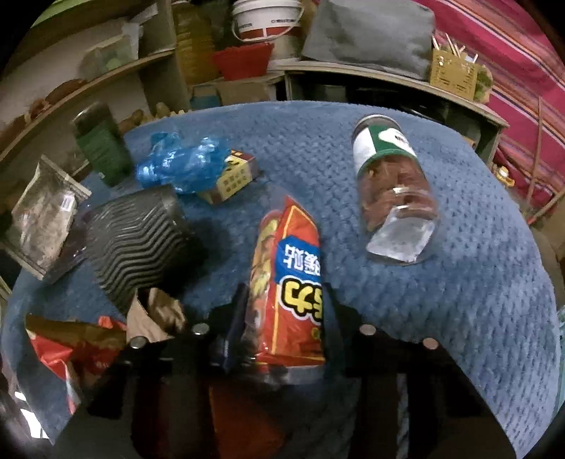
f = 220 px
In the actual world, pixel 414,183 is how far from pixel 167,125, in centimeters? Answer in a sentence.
The Euclidean distance from pixel 414,183 to pixel 167,125 measures 41.9 cm.
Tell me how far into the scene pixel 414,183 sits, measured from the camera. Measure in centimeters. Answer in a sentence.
Relative to the camera, pixel 414,183 sits at a depth of 12.2 cm.
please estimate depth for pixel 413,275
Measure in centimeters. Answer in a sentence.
Pixel 413,275 lies at roughly 12.5 cm from the camera.
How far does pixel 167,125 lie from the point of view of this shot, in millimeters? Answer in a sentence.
Pixel 167,125 appears at a camera distance of 342 mm.
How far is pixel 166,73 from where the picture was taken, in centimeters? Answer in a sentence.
From the lens, pixel 166,73 is about 55.7 cm away.
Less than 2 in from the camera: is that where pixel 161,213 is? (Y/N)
N
